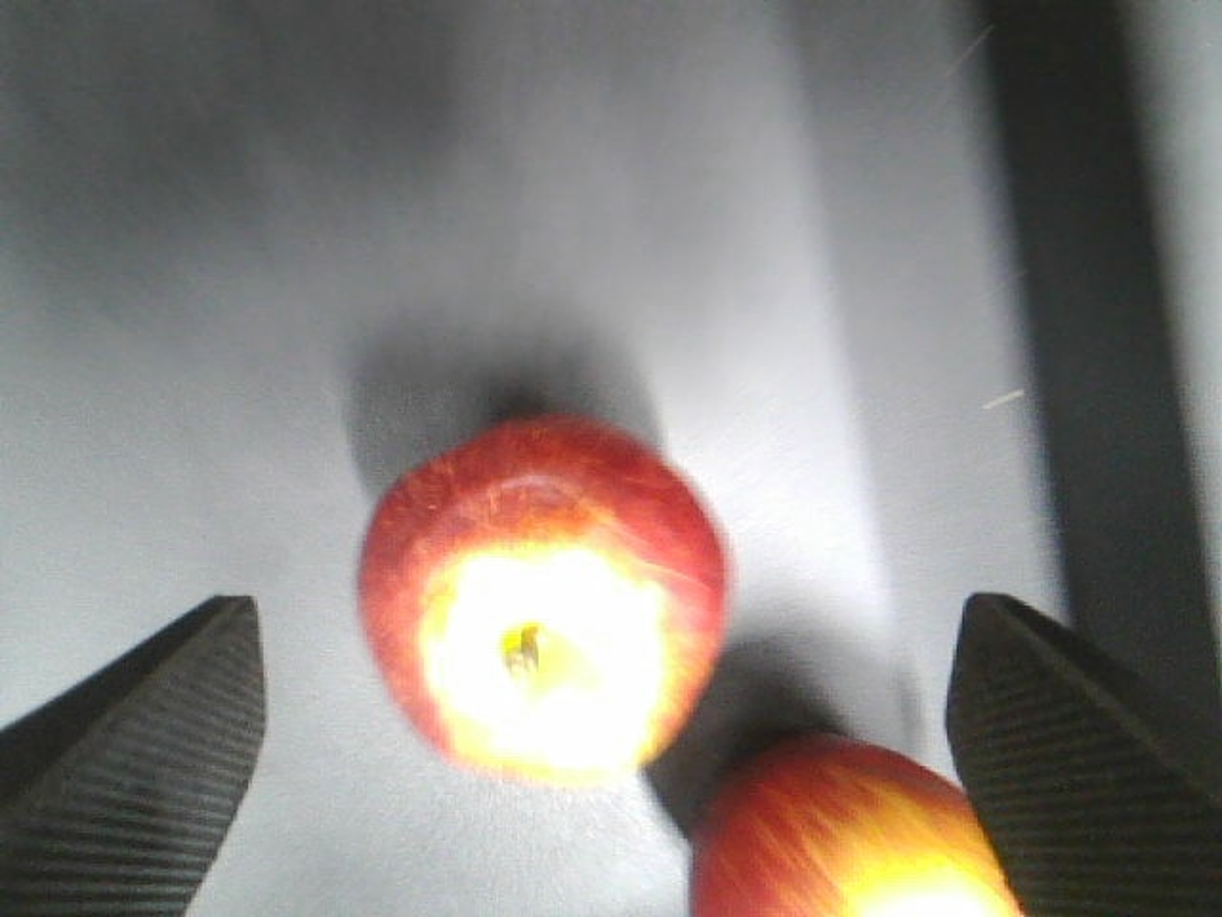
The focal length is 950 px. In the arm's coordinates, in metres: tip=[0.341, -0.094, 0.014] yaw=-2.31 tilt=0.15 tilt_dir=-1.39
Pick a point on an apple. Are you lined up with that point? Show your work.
Apple: pixel (545, 564)
Spot straight below the gripper: (588, 556)
Error right in the image ≈ -0.007 m
Error up in the image ≈ -0.001 m
Image right, in the arm's axes = (cos(yaw), sin(yaw)) = (cos(-2.31), sin(-2.31)) = (-0.674, -0.739)
Image up, in the arm's axes = (-sin(yaw), cos(yaw)) = (0.739, -0.674)
Move = error right × image right + error up × image up = -0.007 × (-0.674, -0.739) + (-0.001) × (0.739, -0.674) = (0.004, 0.006) m
New position = tip + move = (0.341, -0.094) + (0.004, 0.006) = (0.345, -0.088) m
Length of the move = √(0.004² + 0.006²) = 0.007 m
Lined up (within 0.02 m)? 0.007 < 0.02, so yes
